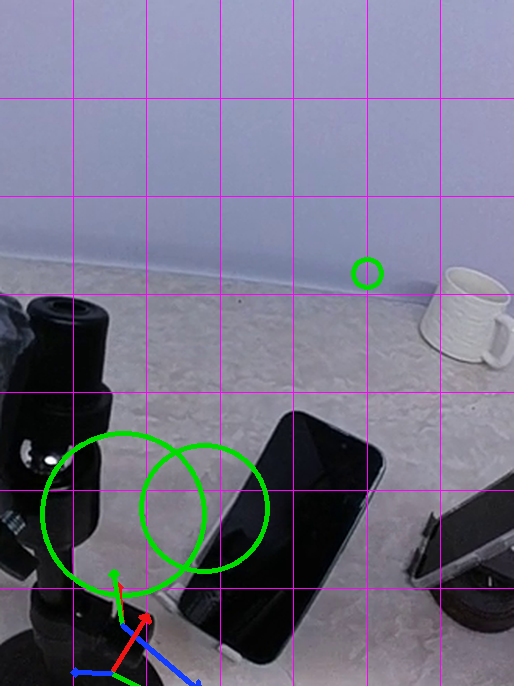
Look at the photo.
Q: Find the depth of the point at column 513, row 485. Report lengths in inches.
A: Somewhere near 13.4 inches.
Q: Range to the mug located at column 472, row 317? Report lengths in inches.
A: About 24.4 inches.
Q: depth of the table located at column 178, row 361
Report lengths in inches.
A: 21.4 inches from the camera.
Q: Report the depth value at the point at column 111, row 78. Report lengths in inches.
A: Roughly 23.3 inches from the viewpoint.
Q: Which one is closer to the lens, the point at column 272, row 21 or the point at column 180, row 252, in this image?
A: That's the point at column 272, row 21.
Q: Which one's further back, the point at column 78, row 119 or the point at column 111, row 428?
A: The point at column 78, row 119, it's more distant.
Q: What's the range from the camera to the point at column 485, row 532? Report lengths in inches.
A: Somewhere near 12.8 inches.
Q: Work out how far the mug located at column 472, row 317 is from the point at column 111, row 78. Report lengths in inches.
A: The distance is about 20.1 inches.
